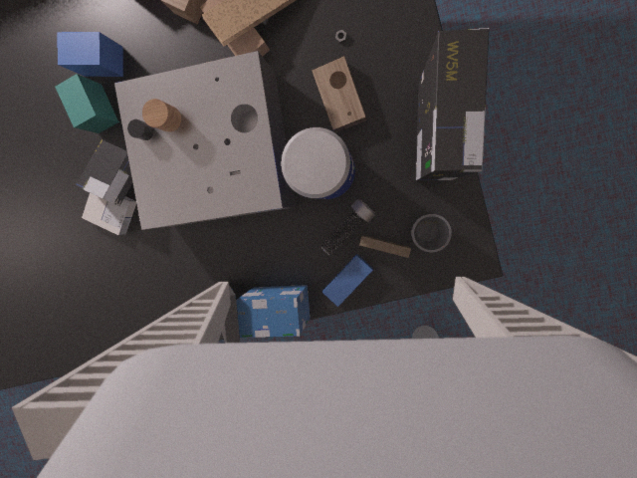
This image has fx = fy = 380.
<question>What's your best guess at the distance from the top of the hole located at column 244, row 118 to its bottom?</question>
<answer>about 1.2 inches</answer>
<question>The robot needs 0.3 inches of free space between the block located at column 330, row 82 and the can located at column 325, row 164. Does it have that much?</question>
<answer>yep</answer>
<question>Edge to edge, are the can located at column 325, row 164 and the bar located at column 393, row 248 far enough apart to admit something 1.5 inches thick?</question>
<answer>yep</answer>
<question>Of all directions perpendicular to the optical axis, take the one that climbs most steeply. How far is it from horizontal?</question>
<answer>about 10 deg</answer>
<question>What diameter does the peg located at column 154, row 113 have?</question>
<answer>about 1.2 inches</answer>
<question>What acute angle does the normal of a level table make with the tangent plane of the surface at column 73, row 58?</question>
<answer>about 90 deg</answer>
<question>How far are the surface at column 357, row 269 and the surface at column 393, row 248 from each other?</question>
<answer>about 2.1 inches</answer>
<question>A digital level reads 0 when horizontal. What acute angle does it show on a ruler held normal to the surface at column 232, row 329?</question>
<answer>about 62 deg</answer>
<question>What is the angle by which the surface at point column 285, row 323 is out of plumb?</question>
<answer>about 90 deg</answer>
